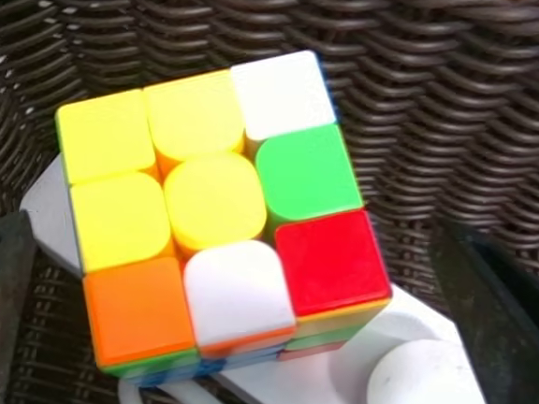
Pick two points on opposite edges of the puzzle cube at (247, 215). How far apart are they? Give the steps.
Actual size ≈ 5.5 cm
Opposite edges: (80, 251), (357, 192)
Apparent size = √((357 - 80)² + (251 - 192)²) = 283 px
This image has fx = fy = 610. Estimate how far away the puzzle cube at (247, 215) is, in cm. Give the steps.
Depth = focal length · actual size / apparent size = 610 · 5.5 / 283 = 11.9 cm
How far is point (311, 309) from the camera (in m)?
0.112
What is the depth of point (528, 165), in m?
0.175
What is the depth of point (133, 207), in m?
0.119
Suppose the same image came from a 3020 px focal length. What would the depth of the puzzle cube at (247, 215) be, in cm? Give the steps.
Depth = focal length · actual size / apparent size = 3020 · 5.5 / 283 = 58.7 cm
